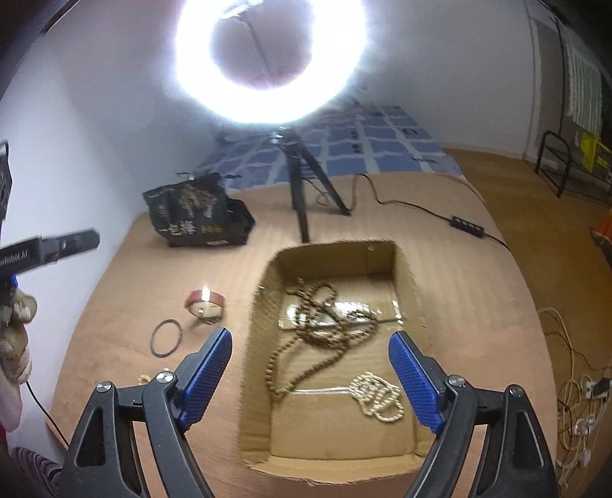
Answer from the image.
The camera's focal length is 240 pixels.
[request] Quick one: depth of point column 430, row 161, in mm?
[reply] 572 millimetres.
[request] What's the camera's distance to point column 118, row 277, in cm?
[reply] 47 centimetres.
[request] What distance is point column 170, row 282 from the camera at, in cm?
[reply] 42 centimetres.
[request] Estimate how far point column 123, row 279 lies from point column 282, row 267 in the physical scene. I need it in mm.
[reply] 445 millimetres.
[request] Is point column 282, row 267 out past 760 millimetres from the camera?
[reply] No.
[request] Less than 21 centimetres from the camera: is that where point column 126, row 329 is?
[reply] No.
